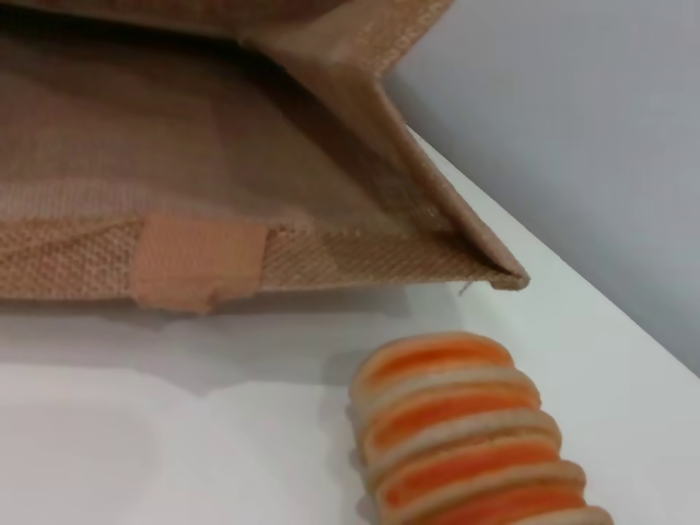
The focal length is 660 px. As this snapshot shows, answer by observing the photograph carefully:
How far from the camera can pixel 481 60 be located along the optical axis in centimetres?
40.0

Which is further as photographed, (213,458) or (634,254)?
(634,254)

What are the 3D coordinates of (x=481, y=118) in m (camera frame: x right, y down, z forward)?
(0.077, -0.090, 0.413)

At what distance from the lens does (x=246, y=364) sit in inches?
8.54

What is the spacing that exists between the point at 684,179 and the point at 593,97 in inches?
2.50

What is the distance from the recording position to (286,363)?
22.3 centimetres

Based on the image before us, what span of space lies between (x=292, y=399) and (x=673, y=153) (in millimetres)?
242

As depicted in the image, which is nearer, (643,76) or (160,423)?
(160,423)

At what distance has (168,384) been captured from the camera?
201mm

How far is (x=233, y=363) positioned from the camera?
0.21 meters

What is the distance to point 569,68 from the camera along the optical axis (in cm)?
36.3

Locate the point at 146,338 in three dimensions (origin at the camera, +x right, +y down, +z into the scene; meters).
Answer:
(-0.067, 0.023, 0.209)

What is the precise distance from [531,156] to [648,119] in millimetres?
72

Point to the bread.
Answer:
(465, 439)

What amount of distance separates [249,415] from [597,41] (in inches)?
10.54

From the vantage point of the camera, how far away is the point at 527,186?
1.327 ft

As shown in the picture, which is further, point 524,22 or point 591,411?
point 524,22

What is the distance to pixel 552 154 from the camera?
0.39 meters
